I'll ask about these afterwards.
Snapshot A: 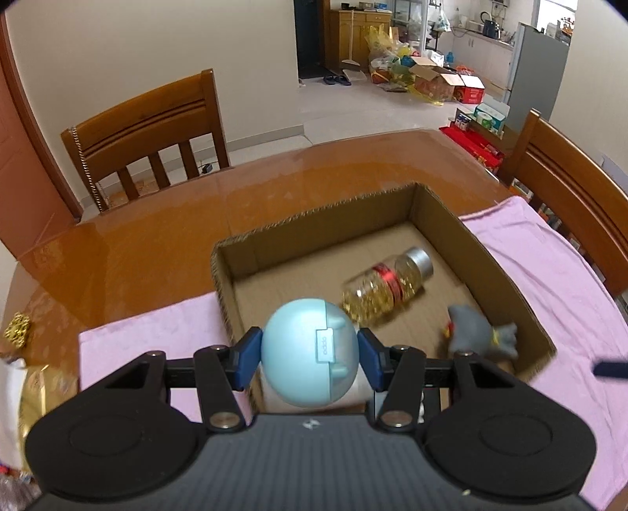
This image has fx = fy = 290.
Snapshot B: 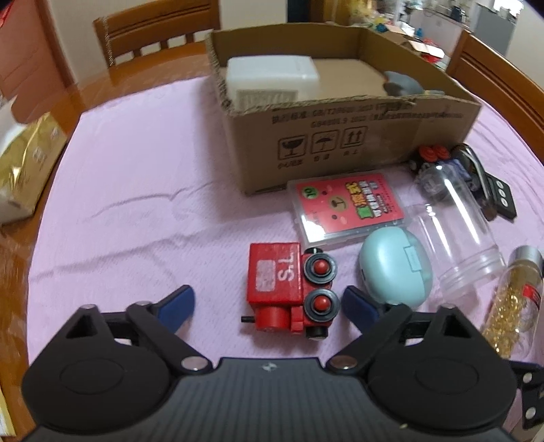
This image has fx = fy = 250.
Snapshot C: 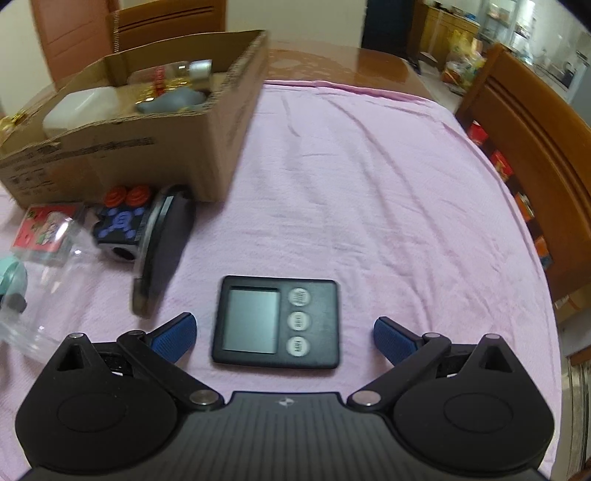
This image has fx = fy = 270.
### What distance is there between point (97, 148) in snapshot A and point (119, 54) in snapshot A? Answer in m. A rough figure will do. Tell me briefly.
About 1.28 metres.

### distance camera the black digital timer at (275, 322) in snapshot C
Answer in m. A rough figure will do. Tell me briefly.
Its depth is about 0.14 metres.

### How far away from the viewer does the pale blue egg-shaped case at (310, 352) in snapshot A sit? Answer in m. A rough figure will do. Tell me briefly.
Maybe 0.13 metres.

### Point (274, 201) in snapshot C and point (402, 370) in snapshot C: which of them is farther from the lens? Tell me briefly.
That would be point (274, 201) in snapshot C.

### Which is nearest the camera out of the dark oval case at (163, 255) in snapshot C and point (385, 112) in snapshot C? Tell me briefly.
the dark oval case at (163, 255) in snapshot C

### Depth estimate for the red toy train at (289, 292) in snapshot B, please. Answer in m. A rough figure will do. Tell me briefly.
It's about 0.13 metres away.

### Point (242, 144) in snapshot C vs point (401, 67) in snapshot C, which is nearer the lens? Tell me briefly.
Point (242, 144) in snapshot C is closer.

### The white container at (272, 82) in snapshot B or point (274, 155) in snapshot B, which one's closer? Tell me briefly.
The nearer one is point (274, 155) in snapshot B.

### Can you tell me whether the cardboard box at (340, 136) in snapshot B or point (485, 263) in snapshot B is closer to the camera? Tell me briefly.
Point (485, 263) in snapshot B, I think.

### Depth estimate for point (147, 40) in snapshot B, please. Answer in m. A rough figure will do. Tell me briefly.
Roughly 0.54 metres from the viewpoint.

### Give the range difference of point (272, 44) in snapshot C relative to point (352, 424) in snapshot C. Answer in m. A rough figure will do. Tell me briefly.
It's 0.38 metres farther away.

